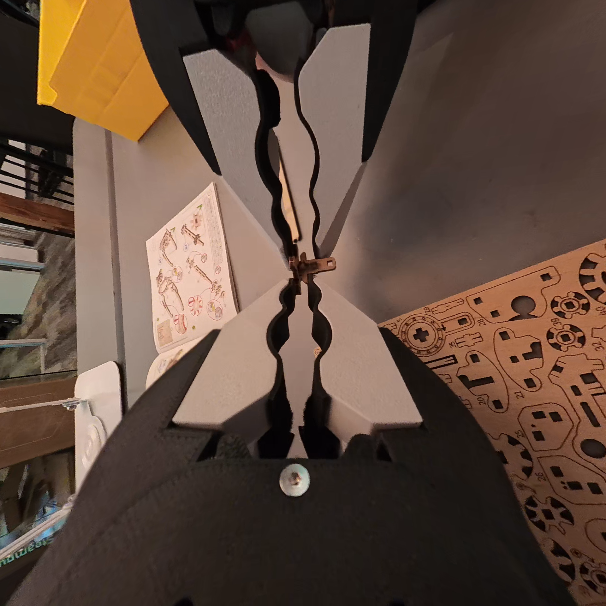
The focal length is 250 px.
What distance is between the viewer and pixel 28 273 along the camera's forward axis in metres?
3.125

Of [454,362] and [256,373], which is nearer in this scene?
[256,373]

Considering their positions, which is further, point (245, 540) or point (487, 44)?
point (487, 44)

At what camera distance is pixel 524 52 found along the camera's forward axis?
0.136 metres

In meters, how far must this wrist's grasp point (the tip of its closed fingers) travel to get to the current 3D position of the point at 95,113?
0.384

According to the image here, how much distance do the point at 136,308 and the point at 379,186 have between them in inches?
13.38

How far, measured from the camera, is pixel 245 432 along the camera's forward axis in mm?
68

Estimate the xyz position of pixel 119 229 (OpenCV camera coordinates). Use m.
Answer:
(-0.283, -0.114, 0.392)

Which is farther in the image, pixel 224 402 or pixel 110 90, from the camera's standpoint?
pixel 110 90

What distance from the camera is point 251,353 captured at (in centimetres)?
8.5

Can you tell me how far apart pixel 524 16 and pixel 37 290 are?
4.698 metres

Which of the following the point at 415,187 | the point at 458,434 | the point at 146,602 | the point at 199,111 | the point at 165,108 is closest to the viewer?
the point at 146,602

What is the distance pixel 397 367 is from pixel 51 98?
478mm

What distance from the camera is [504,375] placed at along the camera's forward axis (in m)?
0.129

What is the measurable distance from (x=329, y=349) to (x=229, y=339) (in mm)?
36

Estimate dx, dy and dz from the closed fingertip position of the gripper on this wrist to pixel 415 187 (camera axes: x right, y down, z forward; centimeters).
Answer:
(7.2, -5.8, 0.8)

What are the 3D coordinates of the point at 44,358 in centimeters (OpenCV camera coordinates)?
(-296.3, 63.8, 291.2)

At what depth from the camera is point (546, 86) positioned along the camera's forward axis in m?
0.130

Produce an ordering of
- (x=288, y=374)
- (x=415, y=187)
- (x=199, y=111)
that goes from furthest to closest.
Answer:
1. (x=288, y=374)
2. (x=415, y=187)
3. (x=199, y=111)

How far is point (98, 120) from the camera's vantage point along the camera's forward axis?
33.2 centimetres

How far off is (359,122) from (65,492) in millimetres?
3055

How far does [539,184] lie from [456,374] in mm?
106

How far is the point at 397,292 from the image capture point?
0.162 meters

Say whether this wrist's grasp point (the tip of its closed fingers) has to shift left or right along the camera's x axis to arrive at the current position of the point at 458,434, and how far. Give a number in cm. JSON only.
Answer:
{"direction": "right", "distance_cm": 3.8}

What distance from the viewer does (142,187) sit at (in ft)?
1.186

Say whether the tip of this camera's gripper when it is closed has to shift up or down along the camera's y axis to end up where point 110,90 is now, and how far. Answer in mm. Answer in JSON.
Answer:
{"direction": "up", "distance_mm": 236}

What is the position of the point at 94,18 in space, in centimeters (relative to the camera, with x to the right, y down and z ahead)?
(-19.4, -26.4, 23.6)
